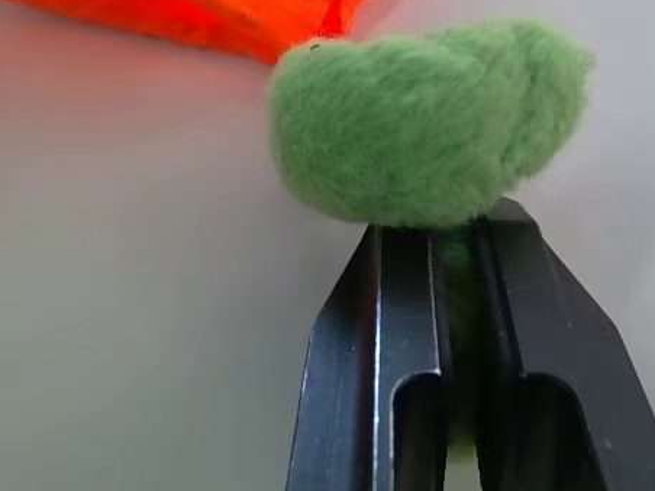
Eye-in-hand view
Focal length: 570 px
how big is the little green fuzzy tuft at pixel (429, 122) lengthwise -> 4.2 centimeters.
How much is the width of the little green fuzzy tuft at pixel (429, 122)? -> 2.4 centimeters.
How far is the little green fuzzy tuft at pixel (429, 122) from where the picture was taken? -> 6.7 centimeters.
